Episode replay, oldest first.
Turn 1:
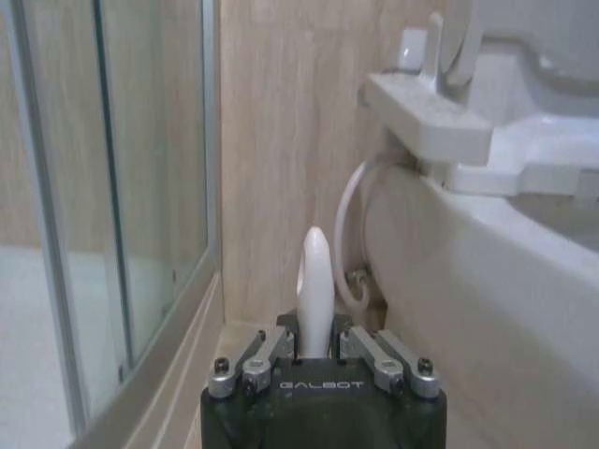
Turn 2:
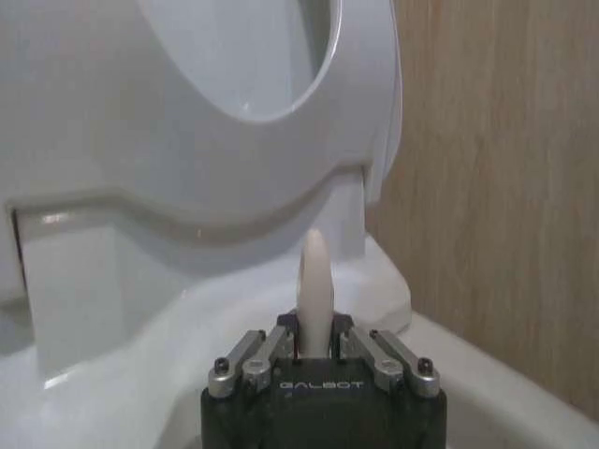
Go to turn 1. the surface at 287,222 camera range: 698 millimetres
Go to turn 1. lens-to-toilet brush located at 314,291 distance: 179 millimetres
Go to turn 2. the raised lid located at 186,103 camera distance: 222 millimetres
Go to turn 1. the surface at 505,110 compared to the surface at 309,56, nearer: the surface at 505,110
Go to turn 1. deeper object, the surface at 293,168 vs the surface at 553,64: the surface at 293,168
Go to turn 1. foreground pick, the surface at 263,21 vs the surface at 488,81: the surface at 488,81
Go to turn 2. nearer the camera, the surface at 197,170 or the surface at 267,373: the surface at 267,373
